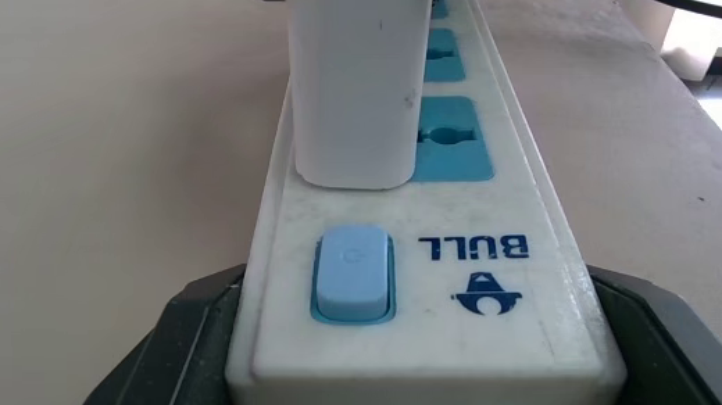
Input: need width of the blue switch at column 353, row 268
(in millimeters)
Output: 12 millimetres.
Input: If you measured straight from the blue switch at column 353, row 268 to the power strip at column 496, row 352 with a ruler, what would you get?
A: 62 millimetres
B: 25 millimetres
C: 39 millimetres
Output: B
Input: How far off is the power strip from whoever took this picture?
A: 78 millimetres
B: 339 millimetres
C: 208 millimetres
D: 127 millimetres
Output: A
